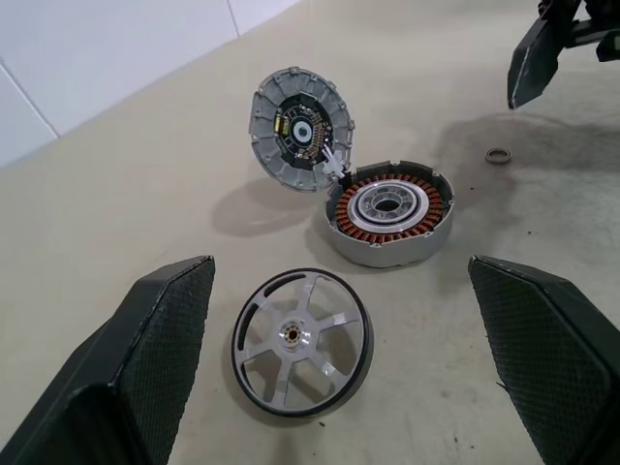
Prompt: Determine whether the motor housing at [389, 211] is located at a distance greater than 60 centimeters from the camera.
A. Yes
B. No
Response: B

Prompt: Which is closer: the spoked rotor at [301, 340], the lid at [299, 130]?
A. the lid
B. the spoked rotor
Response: B

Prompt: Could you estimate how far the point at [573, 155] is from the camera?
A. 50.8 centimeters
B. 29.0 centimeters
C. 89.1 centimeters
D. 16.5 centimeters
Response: B

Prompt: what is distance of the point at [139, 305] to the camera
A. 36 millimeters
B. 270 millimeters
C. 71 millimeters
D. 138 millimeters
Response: C

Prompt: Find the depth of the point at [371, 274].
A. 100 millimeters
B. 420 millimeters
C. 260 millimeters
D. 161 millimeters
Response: C

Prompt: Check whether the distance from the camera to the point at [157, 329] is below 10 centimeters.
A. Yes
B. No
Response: A

